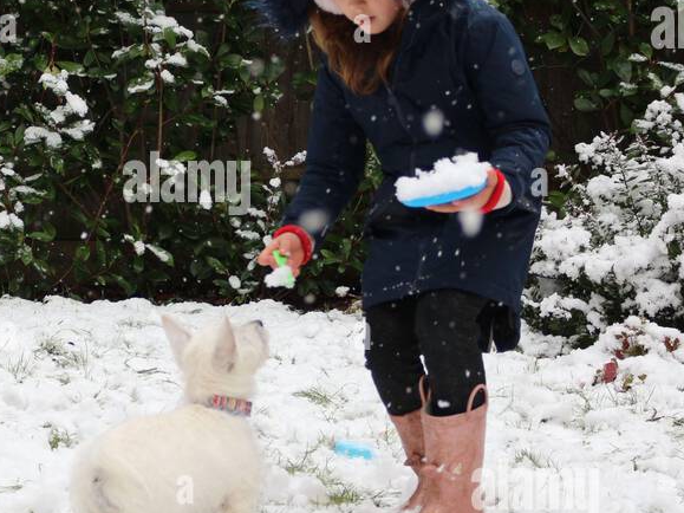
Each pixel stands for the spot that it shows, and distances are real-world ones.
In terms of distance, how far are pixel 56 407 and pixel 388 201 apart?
157 centimetres

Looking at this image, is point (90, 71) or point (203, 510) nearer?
point (203, 510)

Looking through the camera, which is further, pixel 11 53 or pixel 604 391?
pixel 11 53

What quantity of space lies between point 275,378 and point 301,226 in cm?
149

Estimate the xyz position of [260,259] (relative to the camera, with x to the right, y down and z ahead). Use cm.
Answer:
(-21, 1, 303)

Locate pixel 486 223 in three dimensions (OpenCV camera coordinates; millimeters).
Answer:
(332, -77, 2860)

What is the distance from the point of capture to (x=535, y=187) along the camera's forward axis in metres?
2.88

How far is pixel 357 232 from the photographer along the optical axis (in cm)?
593

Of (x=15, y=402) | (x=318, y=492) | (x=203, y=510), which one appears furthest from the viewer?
(x=15, y=402)

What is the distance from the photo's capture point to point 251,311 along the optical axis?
566cm

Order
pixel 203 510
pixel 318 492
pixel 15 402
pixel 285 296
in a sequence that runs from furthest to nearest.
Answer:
1. pixel 285 296
2. pixel 15 402
3. pixel 318 492
4. pixel 203 510

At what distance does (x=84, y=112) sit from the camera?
18.2 ft

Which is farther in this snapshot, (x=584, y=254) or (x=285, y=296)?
(x=285, y=296)

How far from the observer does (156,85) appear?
5698 millimetres

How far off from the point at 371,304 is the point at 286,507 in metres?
0.62

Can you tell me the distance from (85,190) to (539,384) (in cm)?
257

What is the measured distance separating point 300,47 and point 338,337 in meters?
1.62

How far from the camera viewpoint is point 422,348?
2.87 meters

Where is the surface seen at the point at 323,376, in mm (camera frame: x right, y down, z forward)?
(-75, 456, 4571)

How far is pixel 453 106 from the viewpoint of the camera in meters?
2.92

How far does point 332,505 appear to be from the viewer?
10.7 feet

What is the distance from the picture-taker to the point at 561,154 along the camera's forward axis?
20.9 feet

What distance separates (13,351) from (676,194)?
112 inches
